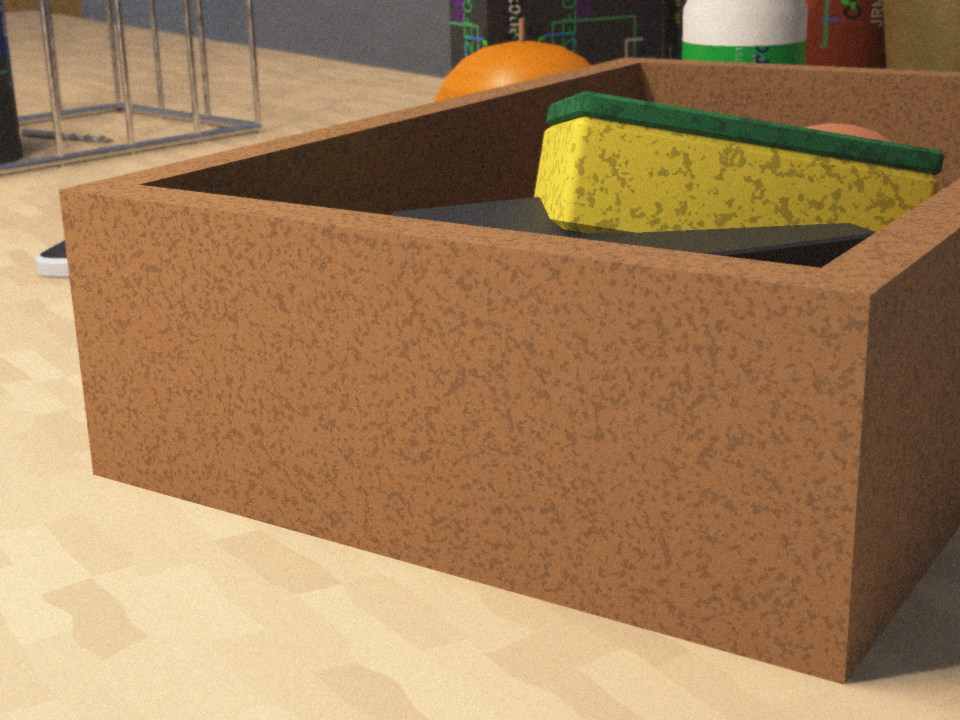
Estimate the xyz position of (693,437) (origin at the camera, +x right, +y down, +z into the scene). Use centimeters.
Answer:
(4.0, 1.5, 26.3)

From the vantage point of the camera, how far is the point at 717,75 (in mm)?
544

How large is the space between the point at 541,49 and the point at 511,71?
22mm

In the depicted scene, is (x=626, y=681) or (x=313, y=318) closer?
(x=626, y=681)

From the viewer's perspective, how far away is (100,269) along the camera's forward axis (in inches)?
13.39

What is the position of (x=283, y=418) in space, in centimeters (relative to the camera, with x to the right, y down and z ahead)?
(-4.5, 1.3, 32.0)

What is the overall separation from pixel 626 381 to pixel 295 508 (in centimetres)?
9.7

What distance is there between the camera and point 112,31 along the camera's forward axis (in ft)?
3.178

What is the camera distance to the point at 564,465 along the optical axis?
28.1cm

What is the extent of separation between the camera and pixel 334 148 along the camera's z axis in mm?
406

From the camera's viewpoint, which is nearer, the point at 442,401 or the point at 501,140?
the point at 442,401

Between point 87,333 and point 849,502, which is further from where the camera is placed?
point 87,333

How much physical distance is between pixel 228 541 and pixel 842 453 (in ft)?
0.481

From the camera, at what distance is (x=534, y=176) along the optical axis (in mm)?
504

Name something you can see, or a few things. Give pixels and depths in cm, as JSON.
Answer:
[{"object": "sponge", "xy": [717, 171], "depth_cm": 34.7}]

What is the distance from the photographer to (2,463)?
37.3 cm

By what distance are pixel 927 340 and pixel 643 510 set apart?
0.211 feet

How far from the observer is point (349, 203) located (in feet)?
1.364
